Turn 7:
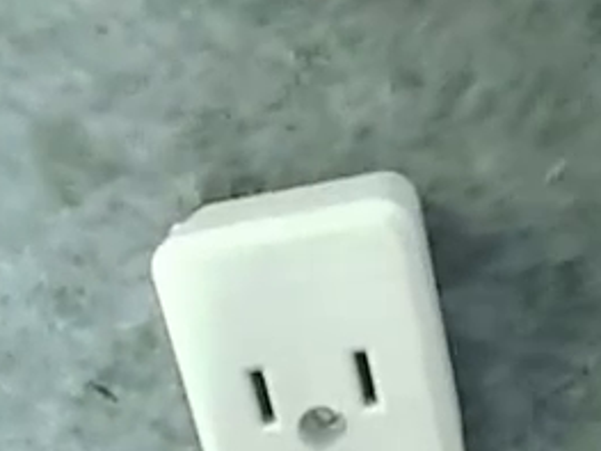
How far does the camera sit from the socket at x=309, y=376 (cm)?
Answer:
10.9
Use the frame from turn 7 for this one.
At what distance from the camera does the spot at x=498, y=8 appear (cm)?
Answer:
10.9
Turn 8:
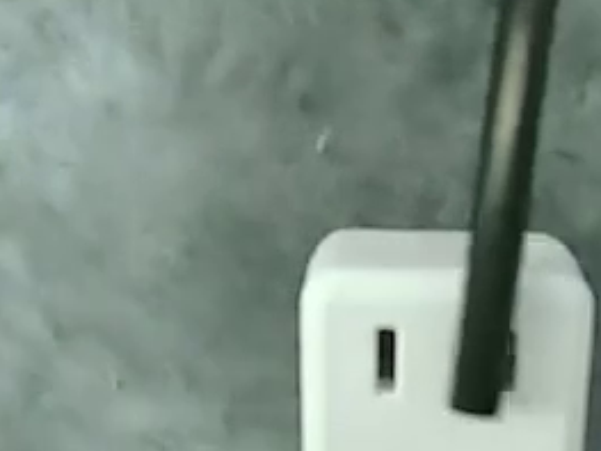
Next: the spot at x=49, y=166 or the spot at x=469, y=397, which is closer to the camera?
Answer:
spot at x=469, y=397
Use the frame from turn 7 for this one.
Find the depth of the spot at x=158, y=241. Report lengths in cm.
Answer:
11.8
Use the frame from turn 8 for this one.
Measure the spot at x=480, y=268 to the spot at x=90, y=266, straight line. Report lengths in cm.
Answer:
4.7
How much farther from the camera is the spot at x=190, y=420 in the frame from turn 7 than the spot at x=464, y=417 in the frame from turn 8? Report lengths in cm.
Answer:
2.1
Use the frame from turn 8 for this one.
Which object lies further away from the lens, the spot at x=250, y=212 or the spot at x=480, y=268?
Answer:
spot at x=250, y=212
